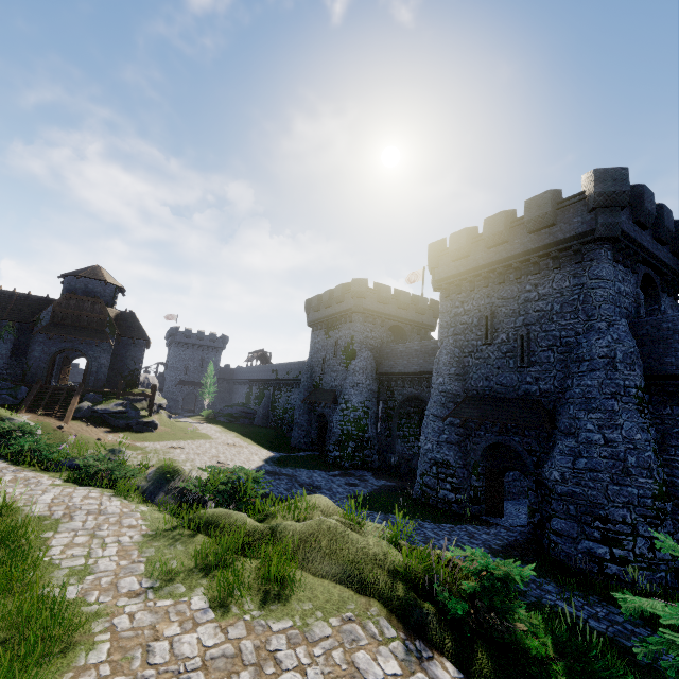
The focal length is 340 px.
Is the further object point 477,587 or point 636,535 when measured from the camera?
point 636,535

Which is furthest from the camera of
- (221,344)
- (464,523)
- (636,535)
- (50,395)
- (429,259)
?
(221,344)

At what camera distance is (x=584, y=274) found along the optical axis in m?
16.1

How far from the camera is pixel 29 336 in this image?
111 ft

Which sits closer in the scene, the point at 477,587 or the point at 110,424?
the point at 477,587

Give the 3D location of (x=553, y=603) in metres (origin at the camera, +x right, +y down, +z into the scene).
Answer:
(6.71, 8.27, 10.65)

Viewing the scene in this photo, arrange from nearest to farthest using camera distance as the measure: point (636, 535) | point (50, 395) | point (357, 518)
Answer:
point (357, 518), point (636, 535), point (50, 395)

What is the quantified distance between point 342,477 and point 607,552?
618 inches

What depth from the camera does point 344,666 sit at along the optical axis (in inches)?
174

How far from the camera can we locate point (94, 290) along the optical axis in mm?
37469

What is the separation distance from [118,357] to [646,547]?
44199 mm

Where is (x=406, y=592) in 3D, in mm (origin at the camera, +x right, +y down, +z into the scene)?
(1167, 4382, 5879)

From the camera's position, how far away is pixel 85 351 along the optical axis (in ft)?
110

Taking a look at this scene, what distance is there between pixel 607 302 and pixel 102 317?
41248mm

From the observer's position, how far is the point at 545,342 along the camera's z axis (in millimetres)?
17078

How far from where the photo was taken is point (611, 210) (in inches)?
602

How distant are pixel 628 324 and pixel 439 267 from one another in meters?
10.9

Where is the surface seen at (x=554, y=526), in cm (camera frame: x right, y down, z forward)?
(921, 803, 1455)

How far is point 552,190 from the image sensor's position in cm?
1722

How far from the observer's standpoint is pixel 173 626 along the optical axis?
15.3 ft

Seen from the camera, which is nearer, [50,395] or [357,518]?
[357,518]

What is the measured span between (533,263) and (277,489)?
61.7 ft

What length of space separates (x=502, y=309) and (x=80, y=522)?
20.1 metres
